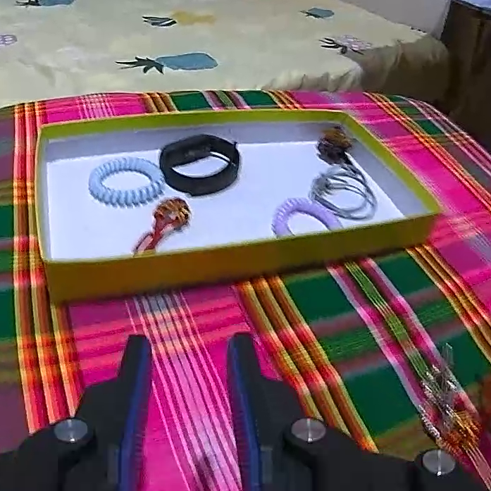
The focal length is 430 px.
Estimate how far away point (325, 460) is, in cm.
6.8
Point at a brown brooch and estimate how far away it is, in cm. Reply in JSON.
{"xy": [334, 144], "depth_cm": 36.1}
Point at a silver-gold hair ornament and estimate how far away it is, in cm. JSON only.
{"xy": [446, 406], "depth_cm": 20.1}
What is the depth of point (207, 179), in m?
0.310
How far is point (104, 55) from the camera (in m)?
0.723
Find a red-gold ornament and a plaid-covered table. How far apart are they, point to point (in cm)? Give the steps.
Red-gold ornament: pixel (166, 222), depth ≈ 27.9 cm
Plaid-covered table: pixel (334, 314), depth ≈ 24.8 cm
Offset in the image plane ≈ 11.6 cm
Depth offset = 27.9 − 24.8 = 3.1 cm
Total distance = √(offset in the image plane² + depth offset²) = √(11.6² + 3.1²) = 12.0 cm
